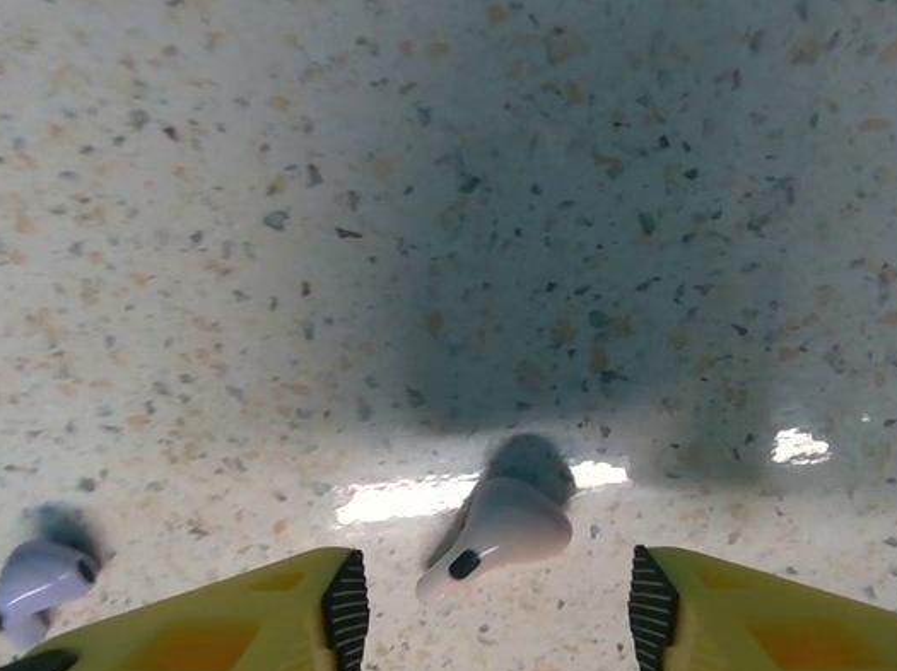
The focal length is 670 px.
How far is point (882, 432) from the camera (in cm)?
9.8
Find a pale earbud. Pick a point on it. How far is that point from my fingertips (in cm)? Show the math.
Where the fingertips would meet: at (497, 581), depth ≈ 9.3 cm
Pale earbud: at (46, 574), depth ≈ 12.8 cm
Forward = object depth - fingertip depth = 12.8 - 9.3 = 3.5 cm
Right of the fingertips ≈ -8.6 cm
Down from the fingertips ≈ 1.2 cm
Distance = √(forward² + right² + down²) = √(3.5² + (-8.6)² + 1.2²) = 9.4 cm
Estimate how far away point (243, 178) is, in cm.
10.4
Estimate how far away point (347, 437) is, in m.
0.116
